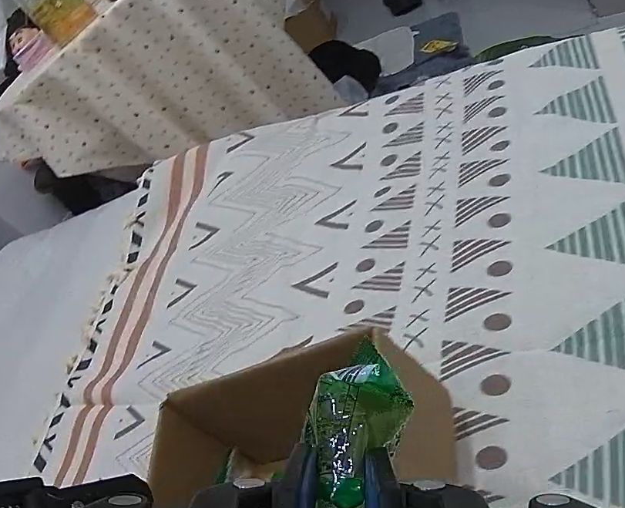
<question>How distant is the spot at pixel (51,190) from the spot at pixel (361,38)?
A. 1145 millimetres
B. 2420 millimetres
C. 1664 millimetres
D. 787 millimetres</question>
<answer>A.</answer>
<question>How much distance separates the camera from the spot at pixel (211,100)?
A. 410 millimetres
B. 886 millimetres</question>
<answer>B.</answer>
<question>Which one is more distant from the lens: the spot at pixel (575,50) or the spot at pixel (361,38)?
A. the spot at pixel (575,50)
B. the spot at pixel (361,38)</question>
<answer>B.</answer>
<question>What's the range from the camera to the spot at pixel (443,457)?
A. 266 millimetres
B. 131 millimetres</question>
<answer>A.</answer>
